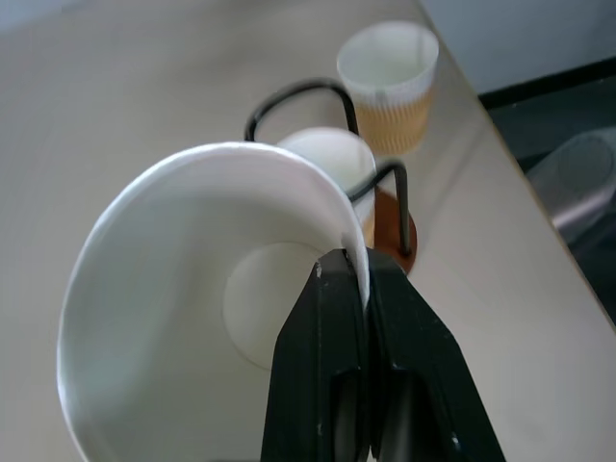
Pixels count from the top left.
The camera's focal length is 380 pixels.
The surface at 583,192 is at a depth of 423 mm.
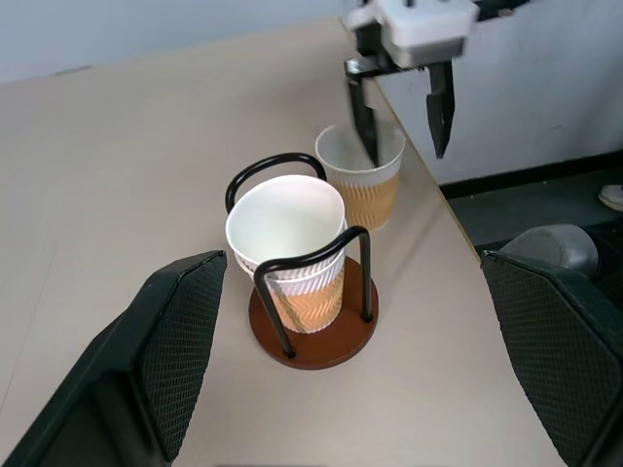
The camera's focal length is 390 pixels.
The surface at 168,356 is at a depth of 68 mm.
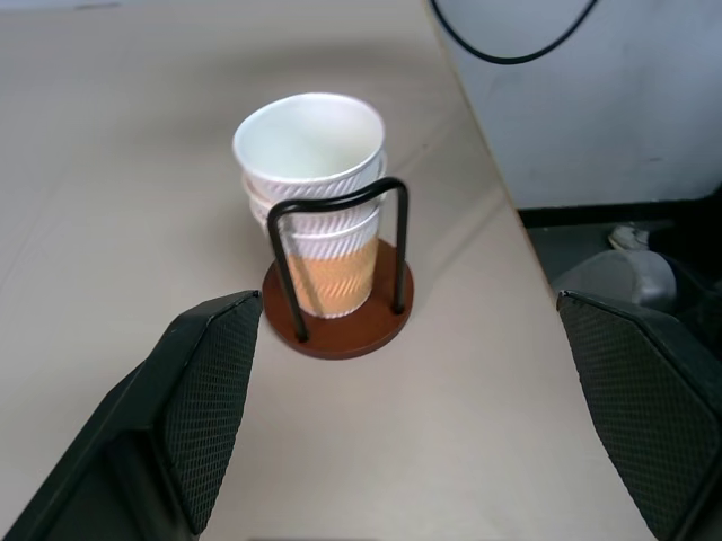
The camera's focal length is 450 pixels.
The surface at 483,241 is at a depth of 329 mm.
